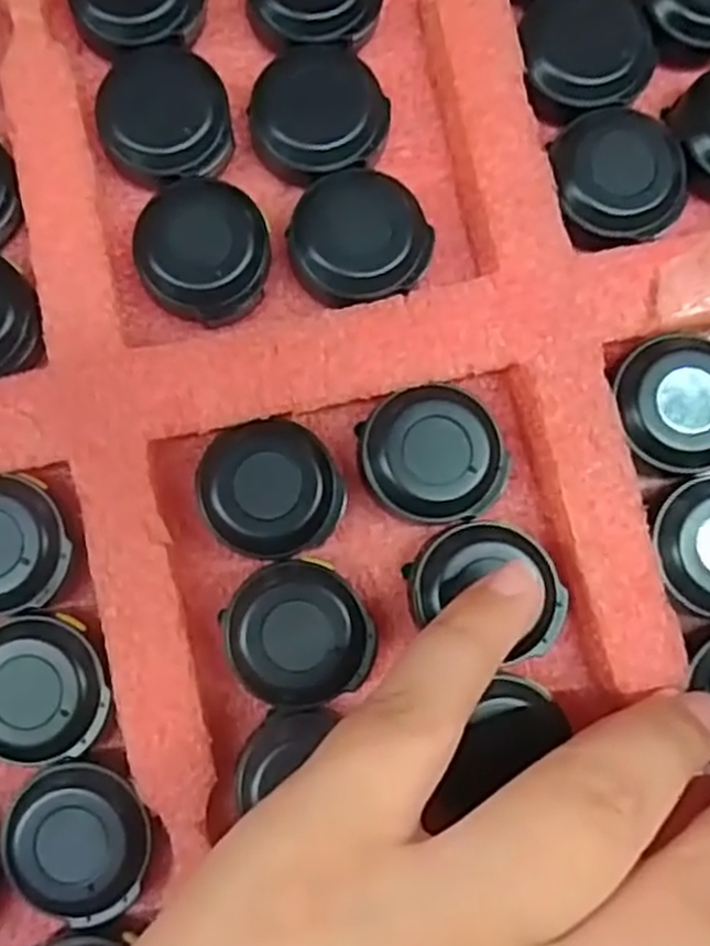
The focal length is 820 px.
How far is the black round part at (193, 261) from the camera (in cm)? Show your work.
Endpoints: (205, 177), (205, 326)
Actual span ≈ 3.3 cm
Apparent span = 326 - 177 = 149 px
Depth = focal length * actual span / apparent span = 820 * 3.3 / 149 = 18.2 cm
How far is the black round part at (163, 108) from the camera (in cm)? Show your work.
Endpoints: (156, 45), (156, 189)
Actual span ≈ 3.2 cm
Apparent span = 189 - 45 = 144 px
Depth = focal length * actual span / apparent span = 820 * 3.2 / 144 = 18.2 cm
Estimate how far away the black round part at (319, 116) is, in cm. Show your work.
Endpoints: (247, 115), (389, 115)
Actual span ≈ 3.2 cm
Apparent span = 389 - 247 = 142 px
Depth = focal length * actual span / apparent span = 820 * 3.2 / 142 = 18.5 cm
